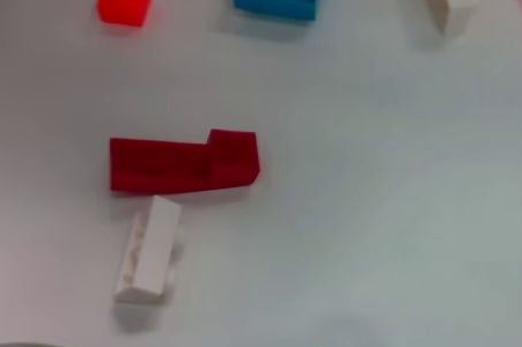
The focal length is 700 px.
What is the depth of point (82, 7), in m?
0.274
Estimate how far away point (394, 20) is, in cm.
28.0
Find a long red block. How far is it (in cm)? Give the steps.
Location: (144, 167)
Opposite edges: (110, 168), (257, 156)
Size in the image = √((257 - 110)² + (168 - 156)²) = 147 px
True size ≈ 4.9 cm
Distance from the camera = focal length · true size / size in the image = 700 · 4.9 / 147 = 23.3 cm
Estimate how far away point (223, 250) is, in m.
0.238
